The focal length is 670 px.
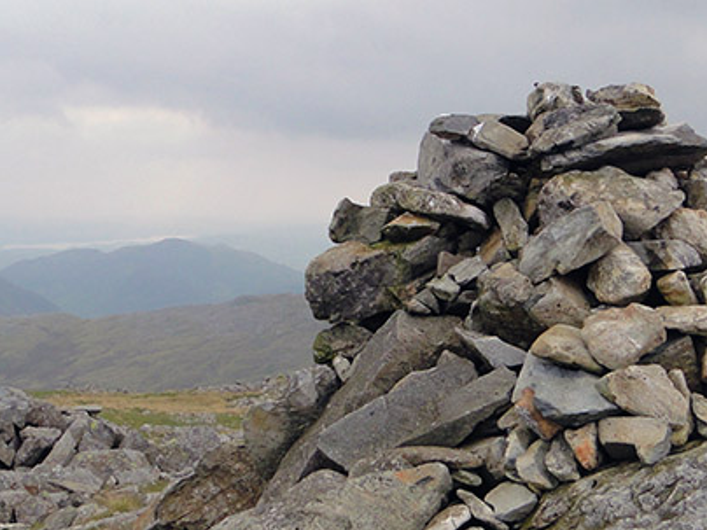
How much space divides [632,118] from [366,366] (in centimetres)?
961

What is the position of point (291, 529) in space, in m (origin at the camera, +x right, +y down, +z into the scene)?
(-1.05, 4.43, 11.29)

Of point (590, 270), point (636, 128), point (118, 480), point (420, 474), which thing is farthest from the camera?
point (118, 480)

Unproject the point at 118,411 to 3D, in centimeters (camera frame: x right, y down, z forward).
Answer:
(-2715, 1693, 7625)

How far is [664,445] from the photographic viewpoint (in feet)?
37.1

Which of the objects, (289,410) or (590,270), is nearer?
(590,270)

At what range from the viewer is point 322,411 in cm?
1862

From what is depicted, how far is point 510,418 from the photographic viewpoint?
1333 centimetres

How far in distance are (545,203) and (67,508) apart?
29.0 m

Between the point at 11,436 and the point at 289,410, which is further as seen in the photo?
the point at 11,436

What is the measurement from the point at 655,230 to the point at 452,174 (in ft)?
17.9

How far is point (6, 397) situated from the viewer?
50.6 metres

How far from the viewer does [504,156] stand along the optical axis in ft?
61.1

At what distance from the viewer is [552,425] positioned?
12453 mm

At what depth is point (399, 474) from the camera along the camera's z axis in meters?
12.5

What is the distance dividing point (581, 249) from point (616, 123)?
197 inches

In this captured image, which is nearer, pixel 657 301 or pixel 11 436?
pixel 657 301

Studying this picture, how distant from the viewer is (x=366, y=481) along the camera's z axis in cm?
1227

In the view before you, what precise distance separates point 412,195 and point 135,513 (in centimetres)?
2067

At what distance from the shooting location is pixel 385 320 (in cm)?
1988

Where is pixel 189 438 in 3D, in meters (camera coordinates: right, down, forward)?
(-13.21, 13.94, 53.63)

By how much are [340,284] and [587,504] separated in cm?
1056

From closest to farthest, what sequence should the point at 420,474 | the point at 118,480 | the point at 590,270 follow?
the point at 420,474
the point at 590,270
the point at 118,480
